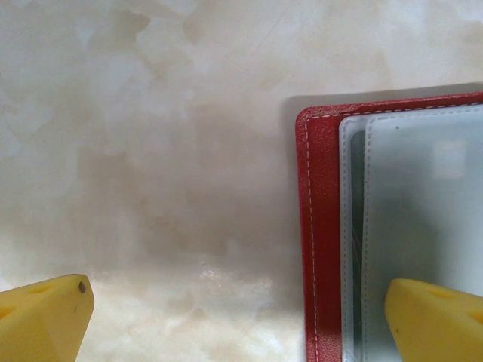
Aiming the tool tip at the red leather-like wallet at (318, 124) without moving forward requires 25 mm right and 48 mm up.
The gripper's remaining advance to be level with the red leather-like wallet at (318, 124) is 23 mm.
